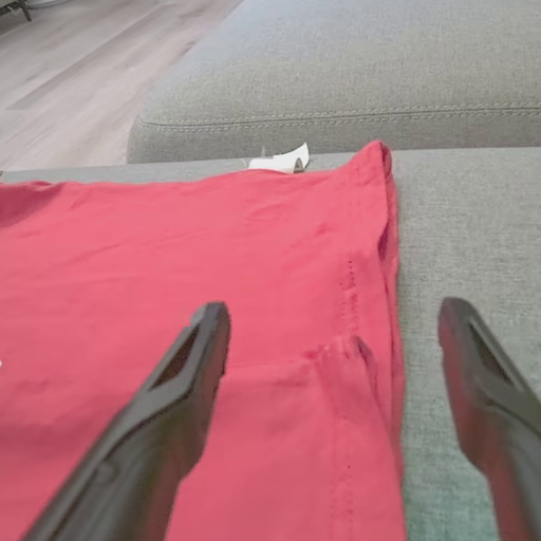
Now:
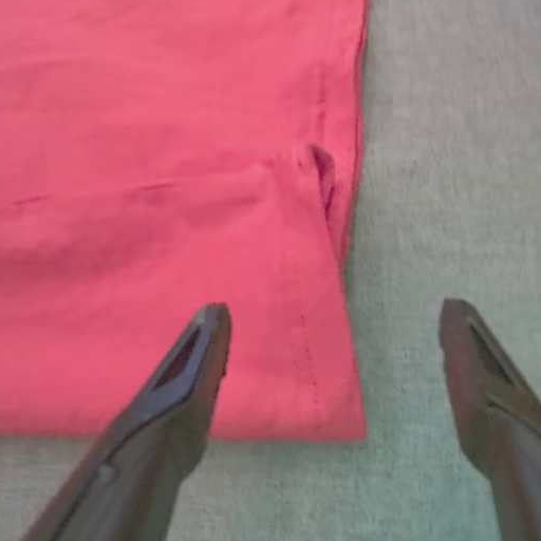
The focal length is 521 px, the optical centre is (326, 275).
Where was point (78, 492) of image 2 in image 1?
on the gripper
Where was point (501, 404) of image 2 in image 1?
on the gripper
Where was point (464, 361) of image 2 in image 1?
on the gripper
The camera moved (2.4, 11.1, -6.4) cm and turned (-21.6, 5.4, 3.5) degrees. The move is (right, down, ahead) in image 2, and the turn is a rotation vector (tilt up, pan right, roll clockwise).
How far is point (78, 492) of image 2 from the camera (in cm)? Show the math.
In image 1: it moves with the camera, so can't triangulate
Estimated depth ≈ 6.7 cm
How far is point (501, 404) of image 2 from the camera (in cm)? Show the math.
In image 1: it moves with the camera, so can't triangulate
Estimated depth ≈ 7.9 cm
